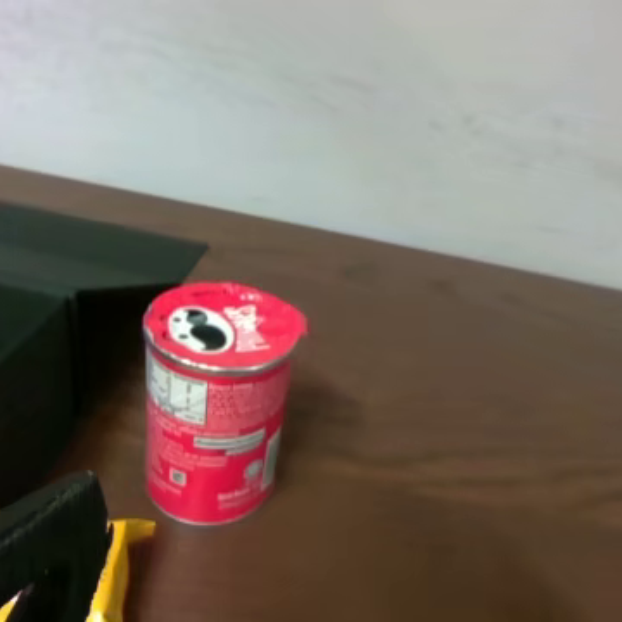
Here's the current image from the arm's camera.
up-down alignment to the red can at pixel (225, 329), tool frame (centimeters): 4.3 down
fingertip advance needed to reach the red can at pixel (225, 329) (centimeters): 15.5
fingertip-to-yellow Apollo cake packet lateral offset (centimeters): 10.5 left
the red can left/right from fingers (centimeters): 6.5 left
